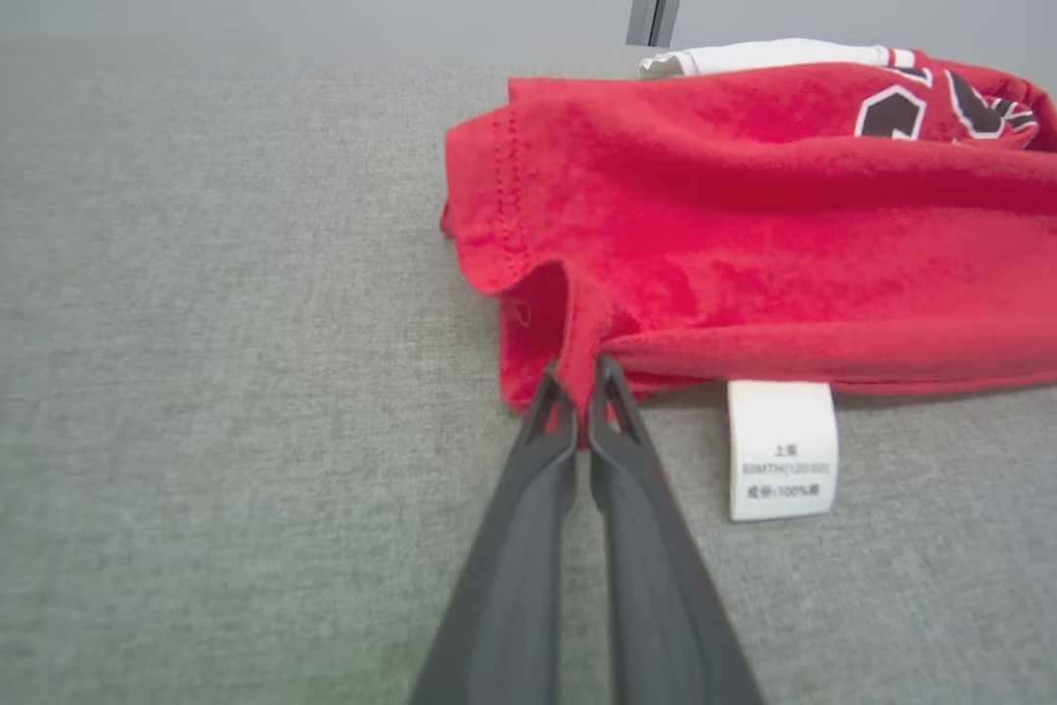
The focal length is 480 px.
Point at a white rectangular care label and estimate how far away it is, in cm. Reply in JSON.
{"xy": [785, 437], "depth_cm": 10.8}
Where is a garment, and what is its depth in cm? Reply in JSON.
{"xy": [854, 226], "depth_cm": 15.0}
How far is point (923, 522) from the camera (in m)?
0.116
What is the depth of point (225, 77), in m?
0.221
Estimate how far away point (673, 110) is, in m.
0.152
